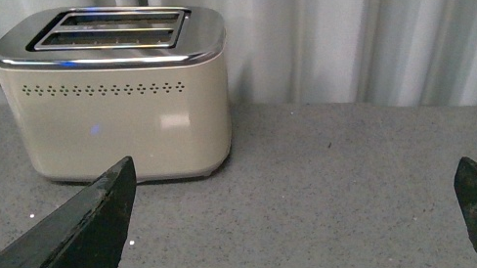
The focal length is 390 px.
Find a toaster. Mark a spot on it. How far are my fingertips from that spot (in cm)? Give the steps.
Where the fingertips would meet: pixel (286, 167), depth ≈ 10.0 cm
Toaster: pixel (104, 84), depth ≈ 40.1 cm
Forward = object depth - fingertip depth = 40.1 - 10.0 = 30.1 cm
Right of the fingertips ≈ -16.4 cm
Down from the fingertips ≈ -1.8 cm
Straight-line distance = √(forward² + right² + down²) = √(30.1² + (-16.4)² + (-1.8)²) = 34.3 cm
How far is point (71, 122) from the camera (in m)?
0.42
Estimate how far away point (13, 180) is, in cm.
49.2
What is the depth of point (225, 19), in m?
0.61
